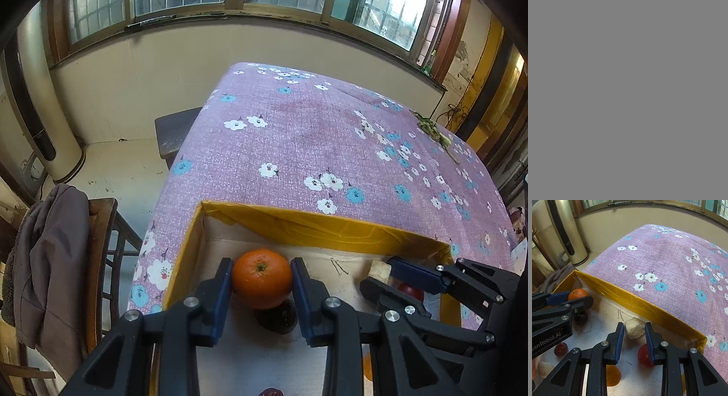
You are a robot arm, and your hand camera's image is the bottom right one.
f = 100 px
What's the distance to the pale chunk at 634,328 from the camera position? A rough figure will do.

4 inches

Does the box at 633,301 lie beyond 12 inches of the camera?

no

Answer this for the image: point 615,327 closer to the camera than point 642,324?

no

Find the depth of point 685,335. A rough figure will do.

4 inches

how far away is point 663,323 from the camera in this shot
A rough figure will do.

5 inches

If I drew a straight line from the box at 633,301 to point 557,318, how long would it be? A rough figure will do.

3 inches

Point 661,243 — depth? A rough figure will do.

10 inches

How far from the camera would you say point 633,231 is? A rough figure will do.

13 inches

